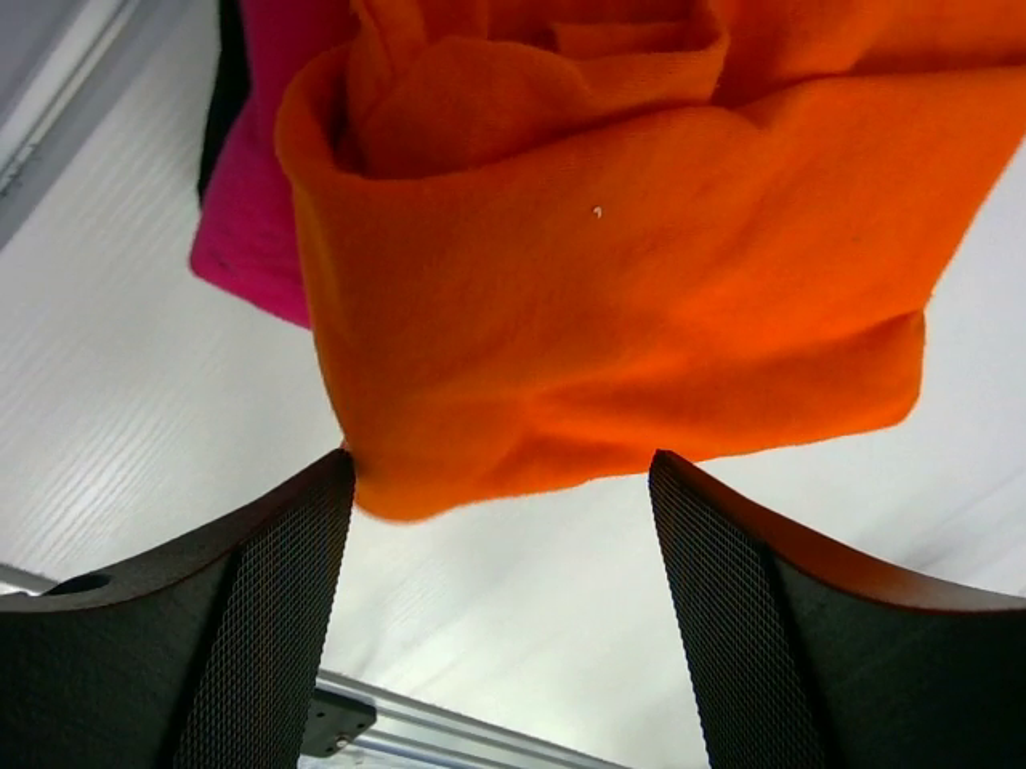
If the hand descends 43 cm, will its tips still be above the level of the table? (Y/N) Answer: N.
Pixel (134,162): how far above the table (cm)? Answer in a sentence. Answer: Pixel (134,162) is 0 cm above the table.
